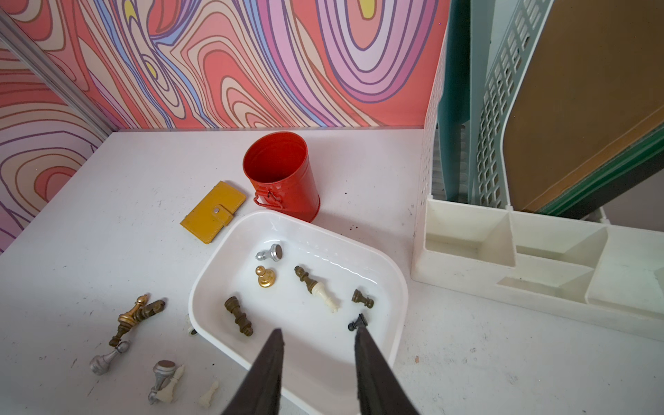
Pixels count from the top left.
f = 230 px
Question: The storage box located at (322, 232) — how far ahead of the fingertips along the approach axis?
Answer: Approx. 20.1 centimetres.

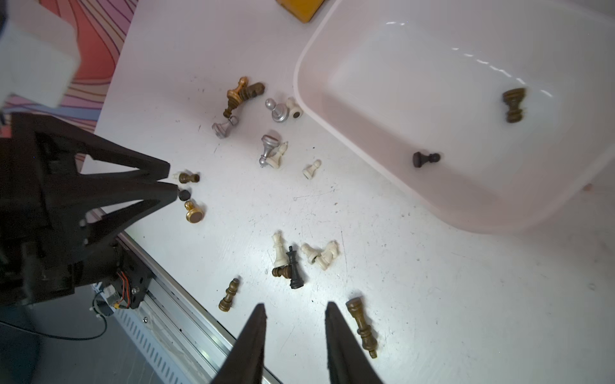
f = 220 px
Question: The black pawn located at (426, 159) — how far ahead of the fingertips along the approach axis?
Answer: Approx. 16.1 centimetres.

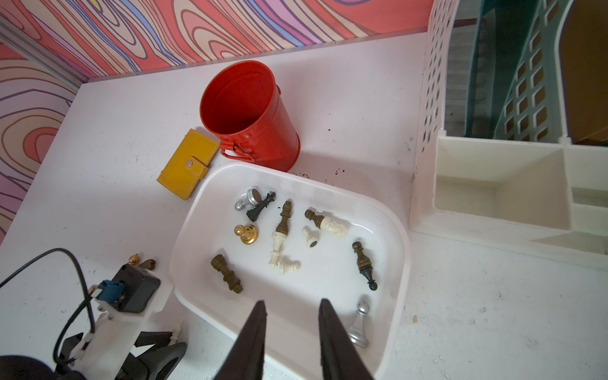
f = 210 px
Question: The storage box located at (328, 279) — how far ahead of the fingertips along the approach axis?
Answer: Approx. 12.5 centimetres.

